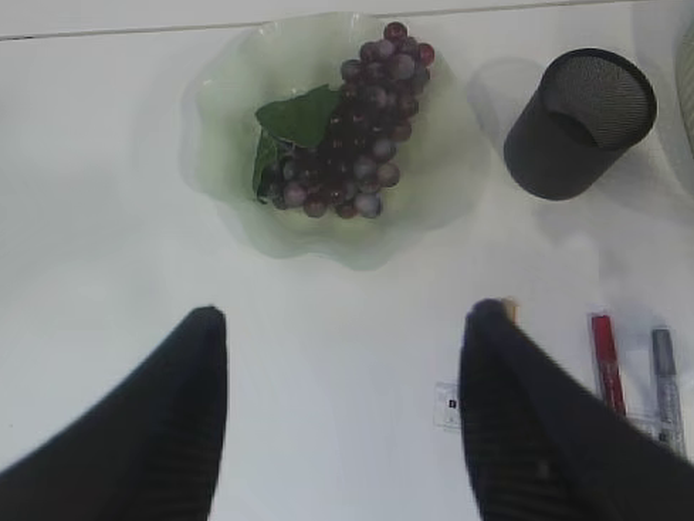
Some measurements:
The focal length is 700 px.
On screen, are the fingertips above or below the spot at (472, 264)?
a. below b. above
a
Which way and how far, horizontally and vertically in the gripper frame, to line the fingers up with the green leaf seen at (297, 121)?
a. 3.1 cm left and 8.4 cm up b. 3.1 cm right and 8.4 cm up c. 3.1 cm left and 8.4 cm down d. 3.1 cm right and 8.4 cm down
c
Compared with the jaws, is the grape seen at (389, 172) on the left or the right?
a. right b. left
a
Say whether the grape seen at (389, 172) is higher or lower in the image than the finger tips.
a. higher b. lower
a
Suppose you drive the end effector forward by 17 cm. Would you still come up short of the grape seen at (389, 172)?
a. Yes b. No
a
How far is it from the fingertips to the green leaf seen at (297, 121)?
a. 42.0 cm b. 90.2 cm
a
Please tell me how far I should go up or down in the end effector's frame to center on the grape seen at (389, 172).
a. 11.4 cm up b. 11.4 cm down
b
